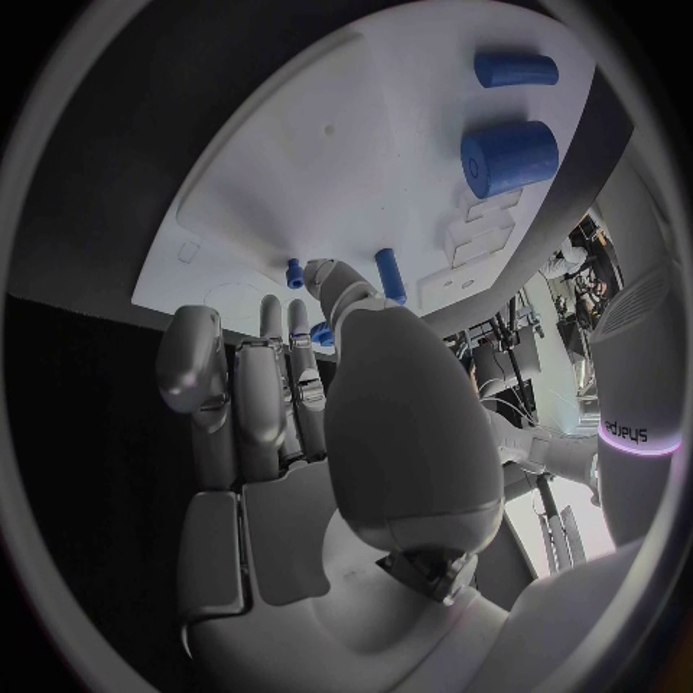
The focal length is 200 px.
distance camera the surface at (181, 244)
Report lengths in millimeters. Tell me briefly. That's 108 mm.
Order the surface at (462, 277) and the surface at (182, 197) by distance to the camera: which is closest? Tell me briefly. That would be the surface at (182, 197).
what is distance of the surface at (314, 137) to the camera
Report lengths in millimeters. Tell me briefly. Roughly 69 mm from the viewpoint.
Give an estimate of the distance between the surface at (182, 197) and the surface at (269, 153). Report lengths in millimeters. Tell me briefly. That's roughly 54 mm.
Would the surface at (267, 185) be farther from the viewpoint than the surface at (436, 277)? Answer yes or no. no
Guess how far the surface at (269, 153) is from the lens. Report lengths in millimeters. Tell me briefly. Its depth is about 70 mm.
Q: distance between the surface at (181, 244) and the surface at (267, 185)? Report lengths in millimeters. Tell me briefly. 84 mm
